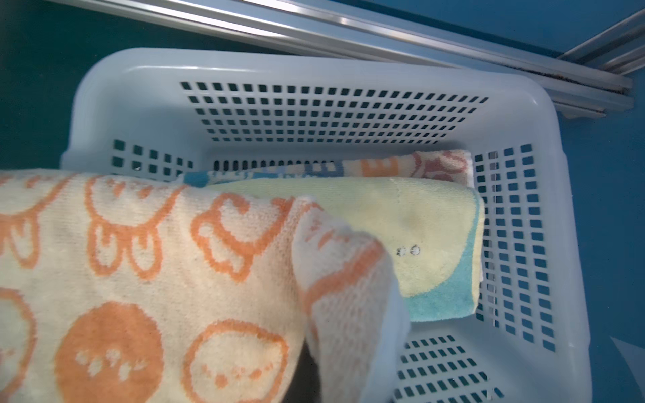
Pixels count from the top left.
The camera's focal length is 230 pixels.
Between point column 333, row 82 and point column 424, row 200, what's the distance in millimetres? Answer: 123
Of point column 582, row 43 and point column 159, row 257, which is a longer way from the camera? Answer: point column 582, row 43
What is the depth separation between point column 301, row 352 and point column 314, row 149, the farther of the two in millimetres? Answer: 177
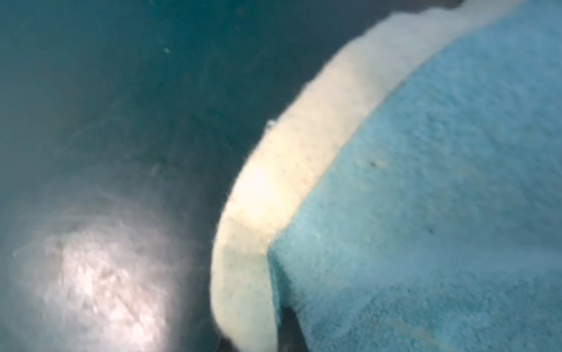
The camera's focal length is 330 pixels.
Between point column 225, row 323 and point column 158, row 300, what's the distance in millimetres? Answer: 27
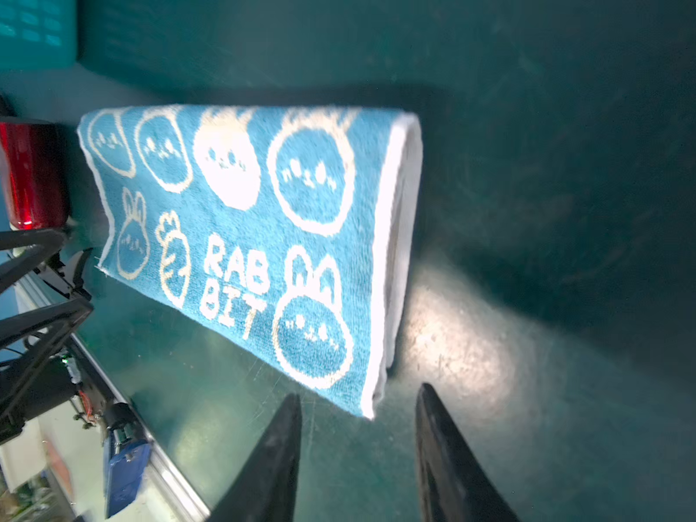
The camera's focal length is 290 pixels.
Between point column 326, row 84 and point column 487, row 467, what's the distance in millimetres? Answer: 176
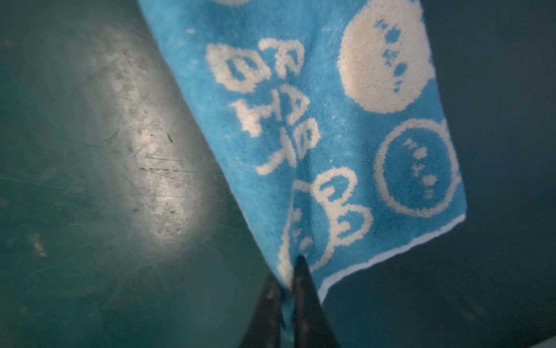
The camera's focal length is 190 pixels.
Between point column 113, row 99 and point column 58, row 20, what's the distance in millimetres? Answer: 42
